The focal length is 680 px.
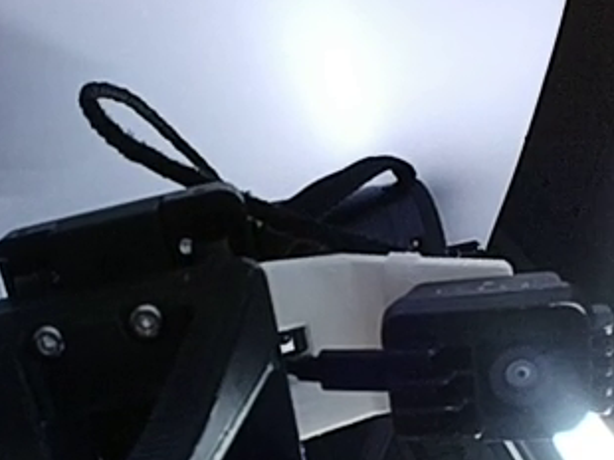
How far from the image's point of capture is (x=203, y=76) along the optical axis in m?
0.695

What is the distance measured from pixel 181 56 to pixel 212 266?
0.575 m

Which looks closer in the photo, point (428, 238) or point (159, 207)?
point (159, 207)

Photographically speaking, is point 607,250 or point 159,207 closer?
point 159,207

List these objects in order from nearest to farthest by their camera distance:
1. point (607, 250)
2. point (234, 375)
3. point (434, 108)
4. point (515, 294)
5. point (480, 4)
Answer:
point (234, 375) < point (515, 294) < point (480, 4) < point (434, 108) < point (607, 250)

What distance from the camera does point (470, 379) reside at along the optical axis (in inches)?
5.95

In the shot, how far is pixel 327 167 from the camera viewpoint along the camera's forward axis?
2.738 ft

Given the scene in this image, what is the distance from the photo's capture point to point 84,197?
2.389 ft

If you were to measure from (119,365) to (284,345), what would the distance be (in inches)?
2.23

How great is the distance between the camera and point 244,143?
0.767m

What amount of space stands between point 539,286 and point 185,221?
0.083 meters

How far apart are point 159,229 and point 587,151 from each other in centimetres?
301.8

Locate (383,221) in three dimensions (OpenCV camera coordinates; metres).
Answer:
(0.027, -0.003, 0.242)

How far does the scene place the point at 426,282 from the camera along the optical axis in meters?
0.172

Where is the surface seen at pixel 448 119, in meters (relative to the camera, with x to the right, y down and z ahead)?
(0.184, -0.140, 0.859)

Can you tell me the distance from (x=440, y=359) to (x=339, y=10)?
0.612 m

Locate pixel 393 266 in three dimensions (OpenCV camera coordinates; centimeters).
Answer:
(2.2, 0.9, 17.6)

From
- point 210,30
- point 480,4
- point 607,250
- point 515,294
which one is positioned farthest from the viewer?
point 607,250

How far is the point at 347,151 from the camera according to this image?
83.3 centimetres

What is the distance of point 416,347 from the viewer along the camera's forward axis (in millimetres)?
154

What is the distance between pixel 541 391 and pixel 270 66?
0.615 metres

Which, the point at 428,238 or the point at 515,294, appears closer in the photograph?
the point at 515,294

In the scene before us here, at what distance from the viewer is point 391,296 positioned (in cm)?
17.5
